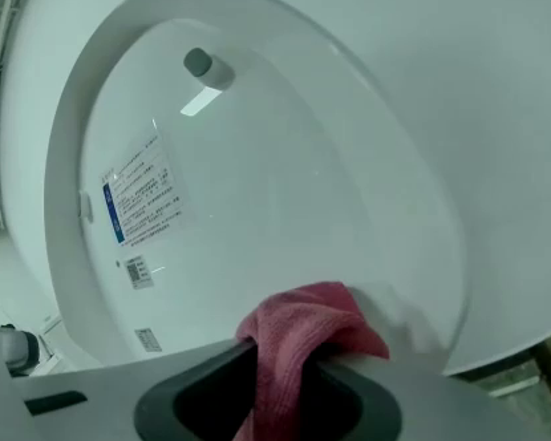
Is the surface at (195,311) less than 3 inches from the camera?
No.
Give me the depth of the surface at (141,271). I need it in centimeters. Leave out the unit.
20.9
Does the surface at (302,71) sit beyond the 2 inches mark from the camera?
Yes.
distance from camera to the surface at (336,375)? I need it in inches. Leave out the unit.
2.4
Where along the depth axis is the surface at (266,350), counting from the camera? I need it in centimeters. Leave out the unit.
8.0
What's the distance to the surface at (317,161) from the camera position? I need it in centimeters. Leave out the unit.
12.9
